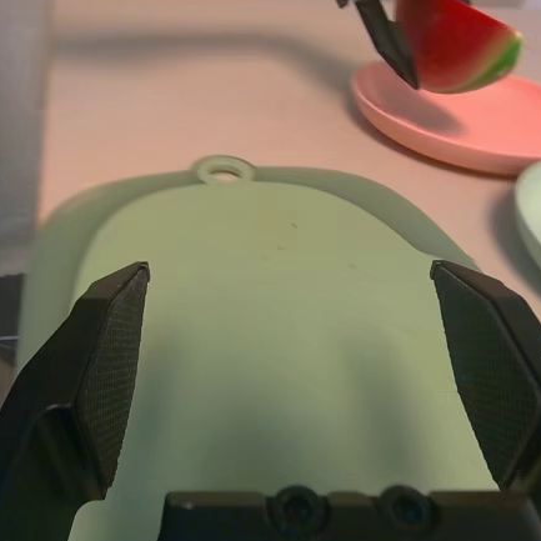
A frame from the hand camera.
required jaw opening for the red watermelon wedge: 2.5 in
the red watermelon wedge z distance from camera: 12.7 in
